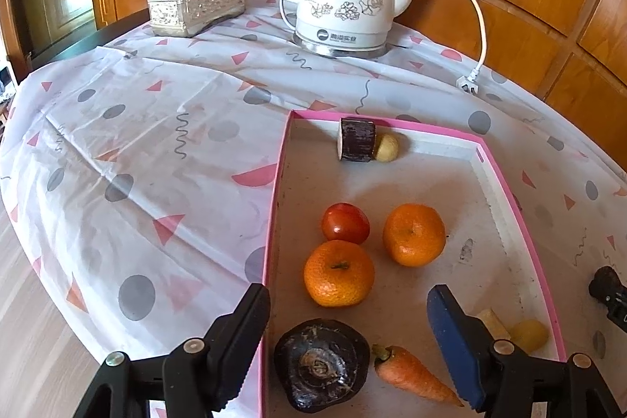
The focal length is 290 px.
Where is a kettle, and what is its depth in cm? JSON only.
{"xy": [345, 1], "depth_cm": 31.1}
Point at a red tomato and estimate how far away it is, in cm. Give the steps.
Pixel: (345, 221)
Endpoints: (321, 219), (370, 226)
Size in the image = √((370 - 321)² + (226 - 219)²) = 49 px
True size ≈ 3.1 cm
Distance = focal length · true size / size in the image = 290 · 3.1 / 49 = 18.3 cm
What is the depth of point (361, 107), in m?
0.301
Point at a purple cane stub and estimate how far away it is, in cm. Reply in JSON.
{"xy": [357, 139], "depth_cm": 21.8}
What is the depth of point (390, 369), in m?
0.132
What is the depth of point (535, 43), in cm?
35.1
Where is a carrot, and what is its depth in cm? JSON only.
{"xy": [413, 373], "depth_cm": 13.2}
